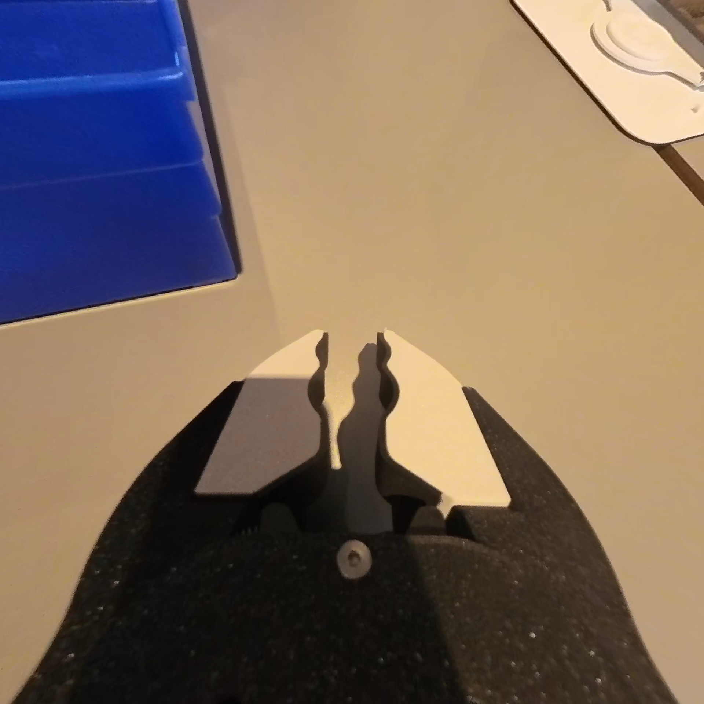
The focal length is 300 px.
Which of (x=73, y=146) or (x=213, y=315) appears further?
(x=213, y=315)

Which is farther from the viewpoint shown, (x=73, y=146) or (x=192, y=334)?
(x=192, y=334)

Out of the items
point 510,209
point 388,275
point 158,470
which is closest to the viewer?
point 158,470

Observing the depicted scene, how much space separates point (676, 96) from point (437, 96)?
8.69 inches

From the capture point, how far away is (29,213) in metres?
0.100

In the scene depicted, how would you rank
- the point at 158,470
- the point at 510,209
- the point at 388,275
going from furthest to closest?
the point at 510,209
the point at 388,275
the point at 158,470

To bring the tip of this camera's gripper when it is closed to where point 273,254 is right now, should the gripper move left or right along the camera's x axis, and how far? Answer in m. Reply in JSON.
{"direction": "left", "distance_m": 0.047}

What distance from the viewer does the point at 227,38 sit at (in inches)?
9.21

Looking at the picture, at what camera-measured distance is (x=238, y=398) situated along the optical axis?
0.086 m

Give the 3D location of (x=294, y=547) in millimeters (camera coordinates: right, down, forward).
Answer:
(-10, 33, 50)

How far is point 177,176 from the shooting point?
0.103 meters

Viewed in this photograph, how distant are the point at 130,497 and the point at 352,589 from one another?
1.93 inches

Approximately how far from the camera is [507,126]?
23.4cm

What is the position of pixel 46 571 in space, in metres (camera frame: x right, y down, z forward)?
(-0.125, 0.090, 0.121)

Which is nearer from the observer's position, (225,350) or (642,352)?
(225,350)

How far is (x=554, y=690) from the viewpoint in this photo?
37 millimetres

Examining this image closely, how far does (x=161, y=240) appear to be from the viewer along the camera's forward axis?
12.7 centimetres

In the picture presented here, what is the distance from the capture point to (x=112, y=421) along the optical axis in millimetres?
141

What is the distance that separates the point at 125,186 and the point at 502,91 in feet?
0.978

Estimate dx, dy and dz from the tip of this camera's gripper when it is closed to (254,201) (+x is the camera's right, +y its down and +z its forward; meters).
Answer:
(-0.062, -0.085, 0.045)

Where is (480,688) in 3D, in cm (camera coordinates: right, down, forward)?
(1.6, 4.2, 3.7)

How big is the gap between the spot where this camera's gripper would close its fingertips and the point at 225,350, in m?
0.069

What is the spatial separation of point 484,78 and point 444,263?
19.3cm

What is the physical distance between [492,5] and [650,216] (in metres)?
0.259

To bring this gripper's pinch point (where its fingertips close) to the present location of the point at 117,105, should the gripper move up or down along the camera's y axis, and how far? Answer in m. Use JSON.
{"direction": "up", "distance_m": 0.056}

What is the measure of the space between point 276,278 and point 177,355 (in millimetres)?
68

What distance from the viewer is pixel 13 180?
89 mm
